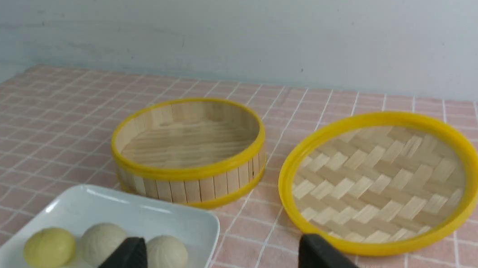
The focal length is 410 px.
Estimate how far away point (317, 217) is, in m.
0.499
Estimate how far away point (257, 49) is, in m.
0.843
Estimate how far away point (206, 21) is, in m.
0.853
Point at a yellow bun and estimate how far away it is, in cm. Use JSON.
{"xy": [50, 245], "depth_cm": 45.4}
